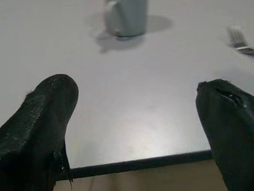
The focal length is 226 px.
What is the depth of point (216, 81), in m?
0.091
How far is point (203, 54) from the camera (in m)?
0.354
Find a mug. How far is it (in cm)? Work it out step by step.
Position in the image: (127, 9)
Edges: (104, 9), (147, 9)
Size in the image = 147 - 104 = 43 px
Physical size ≈ 7.5 cm
Depth = focal length * physical size / size in the image = 226 * 7.5 / 43 = 39.4 cm
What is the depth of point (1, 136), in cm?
6.0
